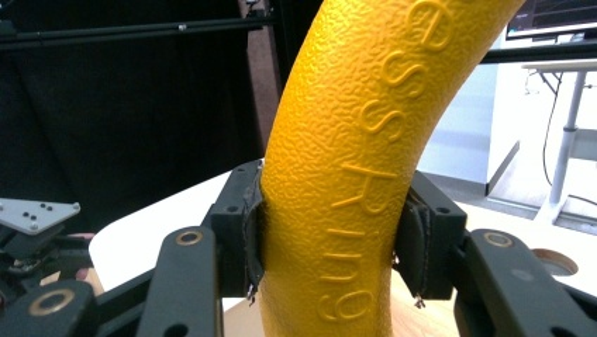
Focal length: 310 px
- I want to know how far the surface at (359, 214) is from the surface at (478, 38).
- ~4.4cm
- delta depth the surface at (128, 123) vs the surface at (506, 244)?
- ~109.2cm
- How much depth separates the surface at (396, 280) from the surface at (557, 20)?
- ~82.3cm
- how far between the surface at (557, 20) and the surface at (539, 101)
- ~76.2cm
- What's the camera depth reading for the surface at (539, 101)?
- ~180.0cm
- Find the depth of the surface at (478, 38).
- ~6.1cm
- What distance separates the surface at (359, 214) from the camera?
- ~7.1cm
